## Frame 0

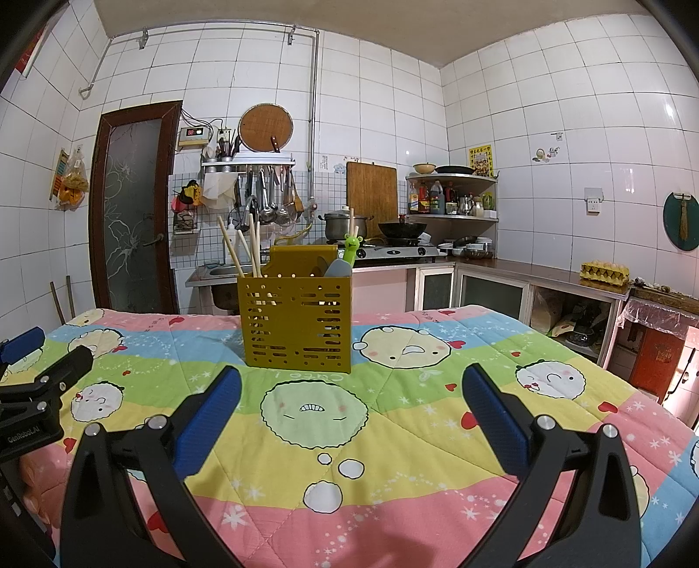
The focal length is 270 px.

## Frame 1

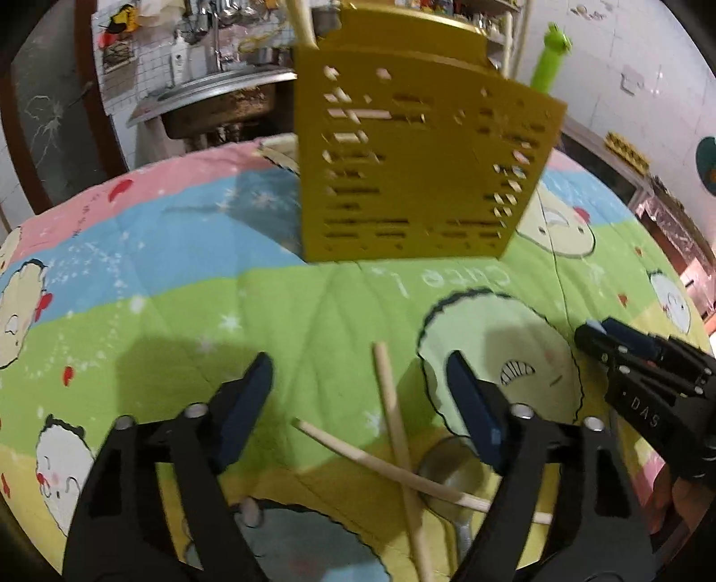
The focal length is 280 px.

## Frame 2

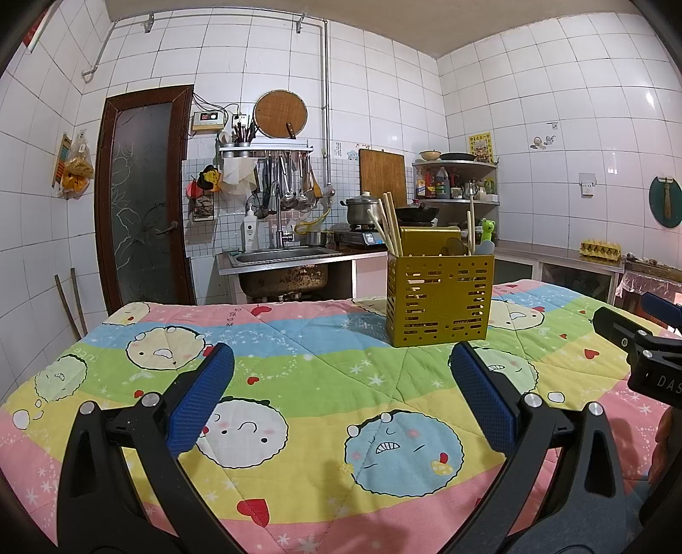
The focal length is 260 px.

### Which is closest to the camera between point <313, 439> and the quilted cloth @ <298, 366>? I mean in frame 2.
That's point <313, 439>.

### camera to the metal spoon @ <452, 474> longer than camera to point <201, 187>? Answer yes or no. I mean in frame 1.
no

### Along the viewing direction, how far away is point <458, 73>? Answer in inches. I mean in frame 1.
Around 3.6 inches.

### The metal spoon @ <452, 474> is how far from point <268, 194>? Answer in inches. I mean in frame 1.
It comes to 9.0 inches.

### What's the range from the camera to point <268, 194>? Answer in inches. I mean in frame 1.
8.3 inches or so.

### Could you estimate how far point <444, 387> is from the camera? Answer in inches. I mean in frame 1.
It's 5.0 inches away.

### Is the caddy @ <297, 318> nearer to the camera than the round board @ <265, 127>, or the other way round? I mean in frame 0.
The caddy is closer.

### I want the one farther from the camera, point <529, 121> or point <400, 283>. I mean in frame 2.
Probably point <529, 121>.

